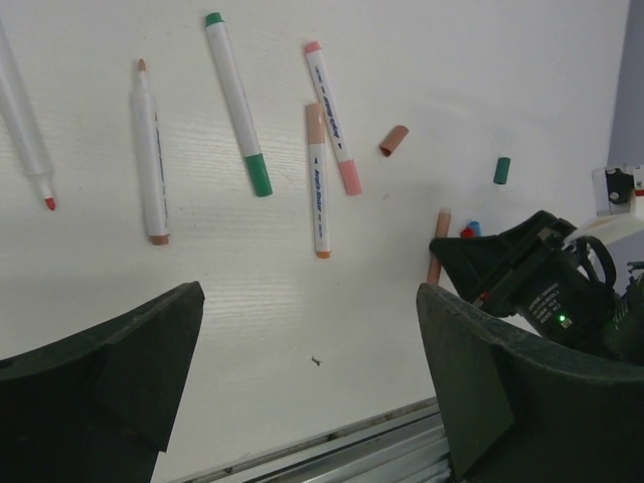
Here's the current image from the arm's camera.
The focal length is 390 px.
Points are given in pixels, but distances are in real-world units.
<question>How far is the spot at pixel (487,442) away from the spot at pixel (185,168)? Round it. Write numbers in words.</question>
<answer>Twenty-three centimetres.</answer>
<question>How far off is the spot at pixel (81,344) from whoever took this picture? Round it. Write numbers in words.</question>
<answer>Nine centimetres.</answer>
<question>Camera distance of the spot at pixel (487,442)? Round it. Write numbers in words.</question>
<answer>Nine centimetres.</answer>
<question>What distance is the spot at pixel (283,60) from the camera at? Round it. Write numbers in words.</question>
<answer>Twenty-nine centimetres.</answer>
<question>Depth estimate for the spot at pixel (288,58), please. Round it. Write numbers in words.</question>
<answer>Twenty-nine centimetres.</answer>
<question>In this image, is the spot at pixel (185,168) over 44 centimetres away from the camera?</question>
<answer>No.</answer>
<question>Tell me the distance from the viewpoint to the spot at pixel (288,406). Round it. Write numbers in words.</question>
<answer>Thirty-three centimetres.</answer>
